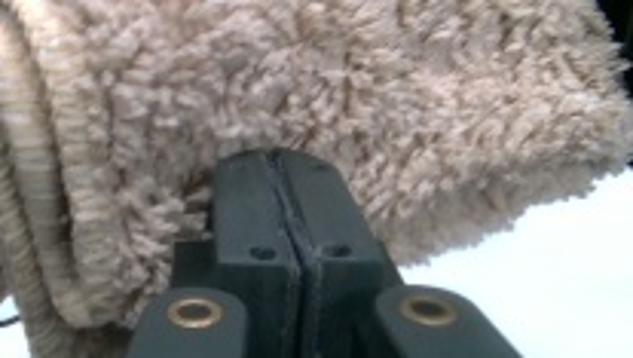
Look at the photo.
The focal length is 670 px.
- measured depth of the towel seen at (x=316, y=59): 11.6 cm.
- the spot at (x=408, y=123) depth value: 12.6 cm.
- the spot at (x=246, y=169) depth from viewpoint: 9.8 cm.
- camera depth of the spot at (x=264, y=316): 7.8 cm.
- the spot at (x=570, y=139) camera distance: 14.1 cm.
